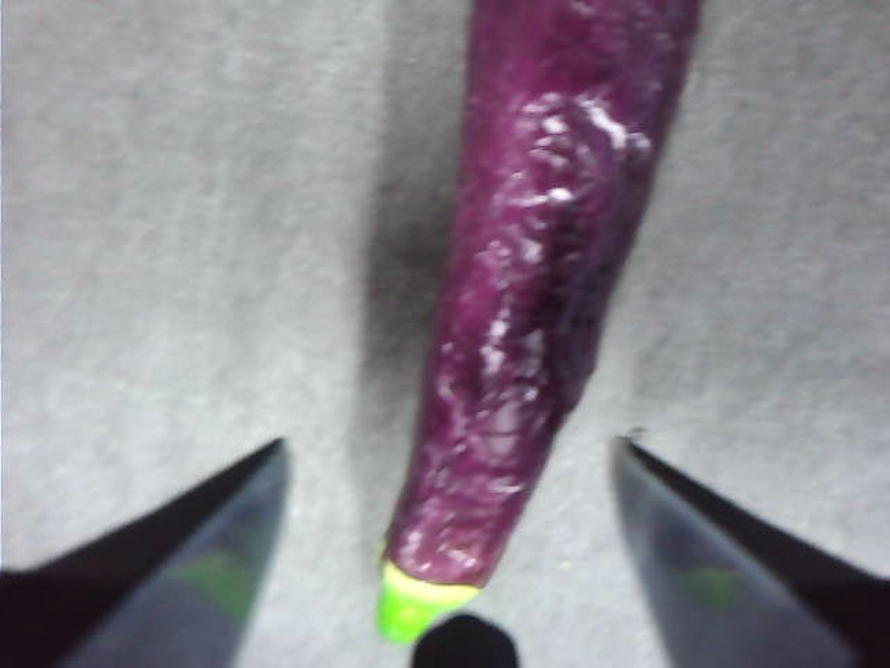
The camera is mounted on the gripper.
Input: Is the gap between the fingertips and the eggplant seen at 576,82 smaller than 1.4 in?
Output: No.
